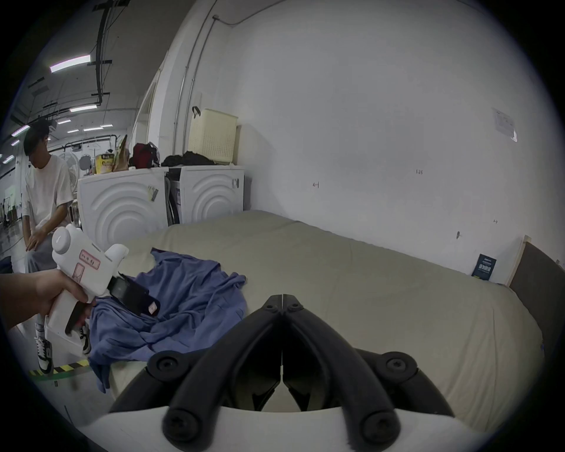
Relative to the camera, the spot at pixel (203, 144) sits at a depth of 1163 mm.
Relative to the camera, the spot at pixel (358, 318) sits at a depth of 358 mm.
Relative to the spot at pixel (341, 306), the spot at pixel (428, 203) is further back by 295 mm.
